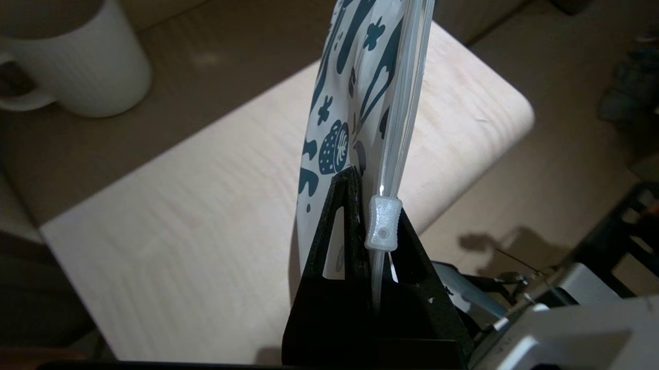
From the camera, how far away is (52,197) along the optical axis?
277 millimetres

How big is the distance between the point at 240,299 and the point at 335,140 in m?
0.166

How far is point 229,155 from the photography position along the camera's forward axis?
31.0 cm

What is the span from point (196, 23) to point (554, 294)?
0.549 meters

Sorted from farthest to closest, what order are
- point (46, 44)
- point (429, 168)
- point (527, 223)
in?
point (527, 223)
point (429, 168)
point (46, 44)

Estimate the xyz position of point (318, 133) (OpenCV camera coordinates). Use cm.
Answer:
(-0.6, -3.2, 18.9)

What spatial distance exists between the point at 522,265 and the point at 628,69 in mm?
995

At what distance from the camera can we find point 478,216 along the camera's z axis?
44.76 inches

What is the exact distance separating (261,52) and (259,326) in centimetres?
27.3

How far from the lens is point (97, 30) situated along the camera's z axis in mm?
245

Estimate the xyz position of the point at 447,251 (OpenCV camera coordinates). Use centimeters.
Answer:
(38.2, 20.0, 108.3)

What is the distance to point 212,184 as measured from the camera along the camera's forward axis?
29.8 centimetres

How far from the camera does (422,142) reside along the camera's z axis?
33.4 cm

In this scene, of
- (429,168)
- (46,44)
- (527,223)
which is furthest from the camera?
(527,223)

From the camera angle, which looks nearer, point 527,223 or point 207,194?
point 207,194

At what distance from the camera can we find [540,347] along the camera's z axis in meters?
0.368

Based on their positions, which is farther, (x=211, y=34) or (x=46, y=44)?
(x=211, y=34)

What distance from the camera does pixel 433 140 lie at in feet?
1.104

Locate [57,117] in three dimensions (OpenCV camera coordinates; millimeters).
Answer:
(-249, -66, 303)

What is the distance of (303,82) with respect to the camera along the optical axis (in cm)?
35.0

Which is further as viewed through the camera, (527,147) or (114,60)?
(527,147)

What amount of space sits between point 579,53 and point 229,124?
1.744m

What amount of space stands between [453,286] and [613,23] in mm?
1631
